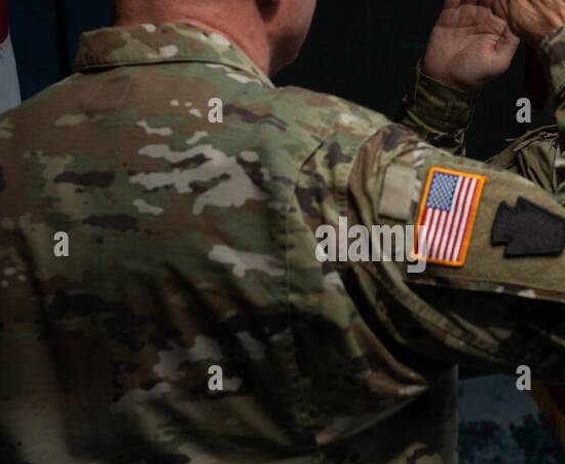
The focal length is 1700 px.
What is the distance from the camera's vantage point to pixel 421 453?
1.55 metres

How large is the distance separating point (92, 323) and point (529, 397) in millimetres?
2793

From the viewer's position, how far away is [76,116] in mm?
1525

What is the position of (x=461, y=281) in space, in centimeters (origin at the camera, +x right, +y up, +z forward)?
(15, -4, 140)

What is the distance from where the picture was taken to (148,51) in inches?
60.9

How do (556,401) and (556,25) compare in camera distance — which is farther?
(556,401)

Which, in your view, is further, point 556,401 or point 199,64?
point 556,401

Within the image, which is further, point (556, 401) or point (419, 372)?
point (556, 401)

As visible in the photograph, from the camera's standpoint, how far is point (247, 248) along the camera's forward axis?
1439mm

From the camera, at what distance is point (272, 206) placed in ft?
4.72

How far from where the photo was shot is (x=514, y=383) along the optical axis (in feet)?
13.5

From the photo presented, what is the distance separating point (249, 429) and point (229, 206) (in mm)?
194

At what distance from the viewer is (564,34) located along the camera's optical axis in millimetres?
1529

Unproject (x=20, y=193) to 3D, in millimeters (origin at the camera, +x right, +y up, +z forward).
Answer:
(-230, 33, 1513)

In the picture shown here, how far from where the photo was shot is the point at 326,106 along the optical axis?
148cm

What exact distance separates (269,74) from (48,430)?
403 millimetres

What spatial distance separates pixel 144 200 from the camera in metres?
1.46

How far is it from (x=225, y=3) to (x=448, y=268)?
352 mm

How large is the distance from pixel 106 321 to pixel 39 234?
3.9 inches

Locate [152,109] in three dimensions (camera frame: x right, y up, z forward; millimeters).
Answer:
(-113, 106, 1499)

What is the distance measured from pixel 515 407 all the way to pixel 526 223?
2.80 m
